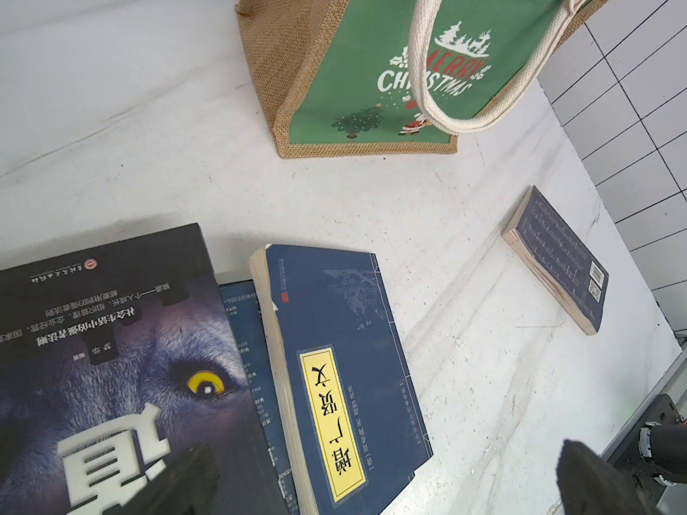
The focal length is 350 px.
<question>Compute the x-y correction (end-effector frame, no approach) needed to point the gripper at the canvas bag at x=347, y=13.
(a) right 0.9in; up 4.7in
(b) left 0.9in; up 4.7in
(c) right 0.9in; down 4.7in
(d) left 0.9in; down 4.7in</question>
<answer>b</answer>
<question>lateral offset of the navy book at x=353, y=425 from the gripper fingers?</question>
<answer>left 0.8in</answer>
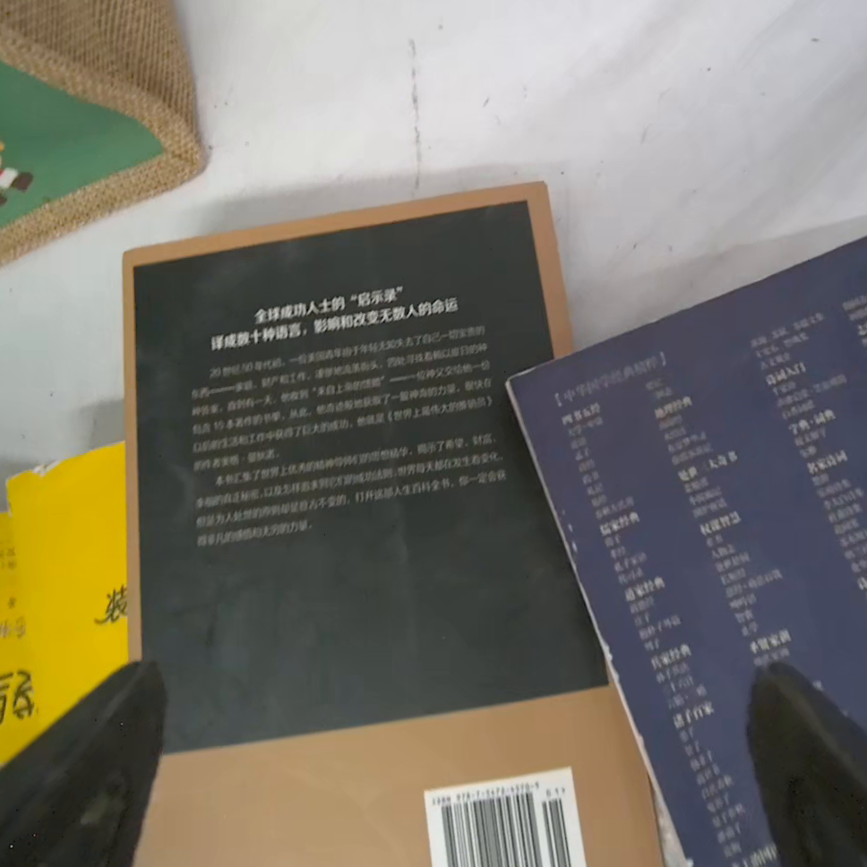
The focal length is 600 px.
<question>lateral offset of the book at x=815, y=496 from the gripper fingers?
(a) left 4.0in
(b) right 4.0in</question>
<answer>b</answer>
